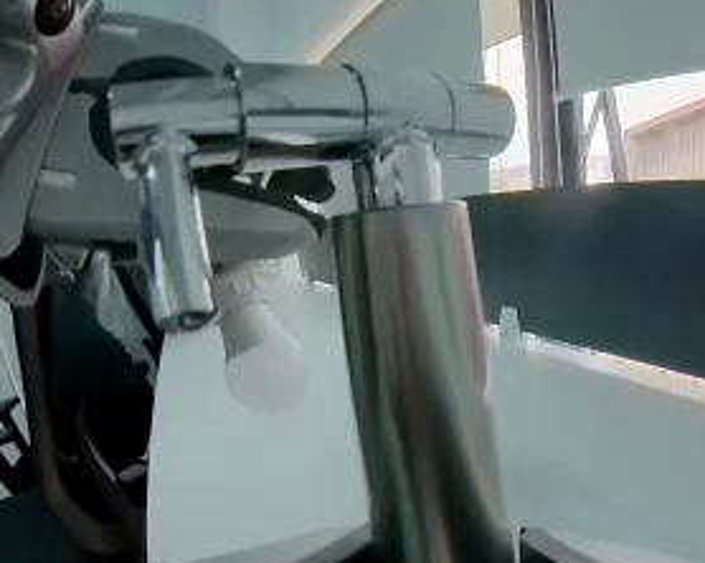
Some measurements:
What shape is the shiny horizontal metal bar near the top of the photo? It is a long cylinder with a rounded end.
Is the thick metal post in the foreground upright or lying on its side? Upright
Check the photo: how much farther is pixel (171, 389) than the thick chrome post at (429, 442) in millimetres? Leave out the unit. 614
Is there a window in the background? Yes, at the upper right
